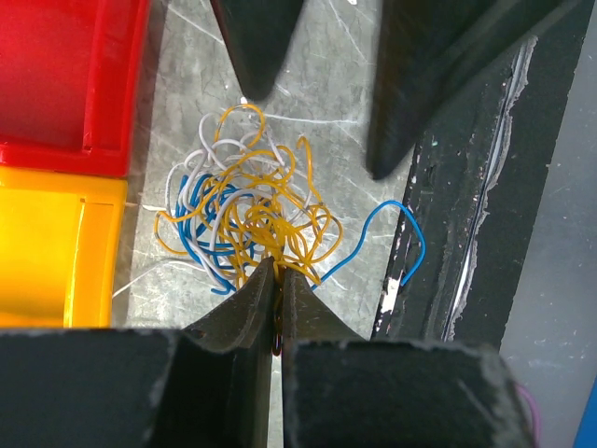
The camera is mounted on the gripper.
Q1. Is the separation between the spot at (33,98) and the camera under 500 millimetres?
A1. Yep

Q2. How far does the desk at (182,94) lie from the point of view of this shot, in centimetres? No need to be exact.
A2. 25 centimetres

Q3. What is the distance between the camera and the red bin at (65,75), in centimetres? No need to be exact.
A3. 23 centimetres

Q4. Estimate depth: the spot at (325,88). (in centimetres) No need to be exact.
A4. 26 centimetres

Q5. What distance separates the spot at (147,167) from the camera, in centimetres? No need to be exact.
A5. 25 centimetres

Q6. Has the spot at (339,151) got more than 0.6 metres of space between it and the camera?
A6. Nope

